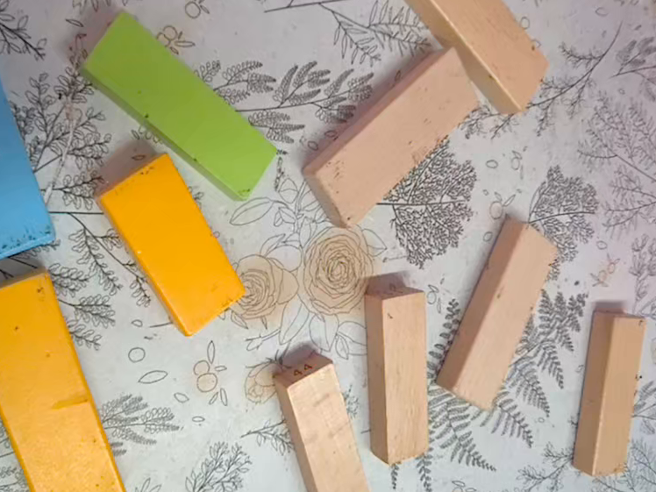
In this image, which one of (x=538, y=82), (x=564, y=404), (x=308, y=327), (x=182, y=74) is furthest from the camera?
(x=564, y=404)

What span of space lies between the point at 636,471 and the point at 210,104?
1.166ft

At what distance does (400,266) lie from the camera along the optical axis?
28.6cm

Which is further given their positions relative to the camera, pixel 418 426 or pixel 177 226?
pixel 418 426

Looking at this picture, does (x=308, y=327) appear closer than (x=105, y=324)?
No

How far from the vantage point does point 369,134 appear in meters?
0.25

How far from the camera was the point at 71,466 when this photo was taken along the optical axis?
0.672 feet

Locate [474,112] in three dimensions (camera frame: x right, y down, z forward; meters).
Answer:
(0.072, -0.062, 0.299)

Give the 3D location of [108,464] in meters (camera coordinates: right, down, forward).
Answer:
(-0.081, 0.075, 0.211)

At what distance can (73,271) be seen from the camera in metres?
0.21

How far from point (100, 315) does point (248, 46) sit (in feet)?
0.38

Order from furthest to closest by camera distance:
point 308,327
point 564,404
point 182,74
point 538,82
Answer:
1. point 564,404
2. point 538,82
3. point 308,327
4. point 182,74

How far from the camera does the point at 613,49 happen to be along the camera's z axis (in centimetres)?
34.2

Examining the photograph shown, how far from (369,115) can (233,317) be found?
0.329 feet

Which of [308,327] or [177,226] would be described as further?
[308,327]

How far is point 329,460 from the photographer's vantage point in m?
0.26

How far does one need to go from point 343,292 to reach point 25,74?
0.505 ft

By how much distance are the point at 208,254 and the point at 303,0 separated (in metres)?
0.11

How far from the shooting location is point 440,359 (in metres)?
0.30

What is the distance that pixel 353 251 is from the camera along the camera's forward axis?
0.894 ft

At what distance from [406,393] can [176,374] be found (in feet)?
0.35

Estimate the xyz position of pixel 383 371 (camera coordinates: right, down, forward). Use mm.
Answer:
(24, 54, 273)

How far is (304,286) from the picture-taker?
0.26m
